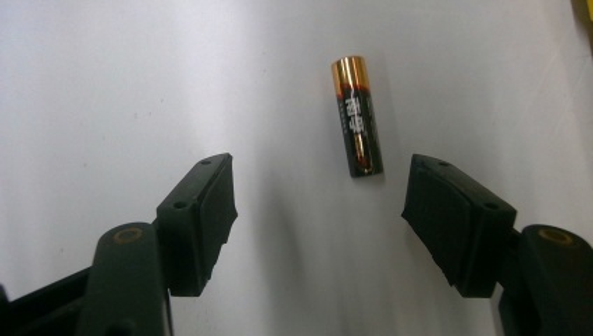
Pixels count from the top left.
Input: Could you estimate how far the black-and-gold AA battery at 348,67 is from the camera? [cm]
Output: 12.4 cm.
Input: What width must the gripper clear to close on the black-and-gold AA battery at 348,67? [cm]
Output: 1.3 cm.
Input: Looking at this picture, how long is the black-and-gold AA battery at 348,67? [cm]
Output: 4.9 cm.
